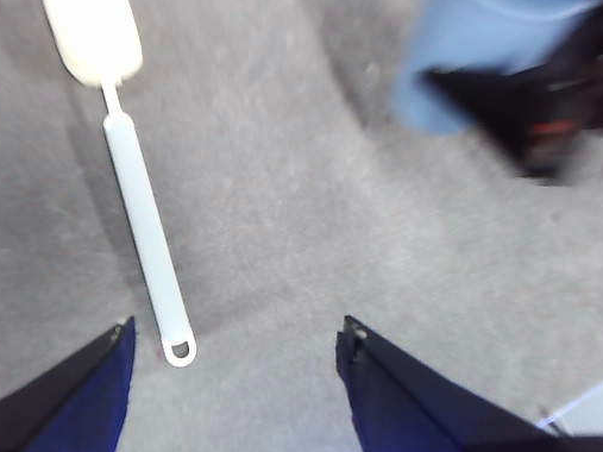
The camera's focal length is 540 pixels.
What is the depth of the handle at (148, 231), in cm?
35.2
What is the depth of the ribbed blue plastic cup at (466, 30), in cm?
28.0
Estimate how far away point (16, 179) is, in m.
0.351
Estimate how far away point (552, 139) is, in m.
0.265
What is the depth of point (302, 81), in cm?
43.6
